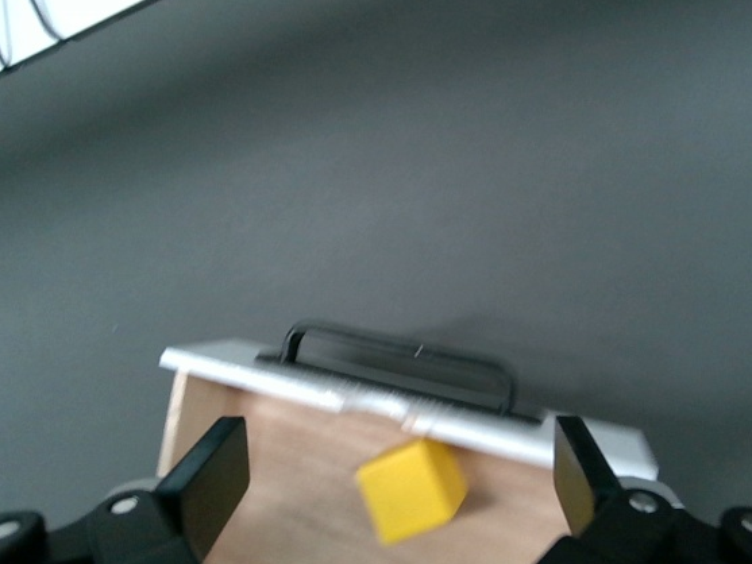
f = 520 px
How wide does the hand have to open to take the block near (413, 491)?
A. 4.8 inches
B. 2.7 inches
B.

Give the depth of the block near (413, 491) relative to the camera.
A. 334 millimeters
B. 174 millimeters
A.

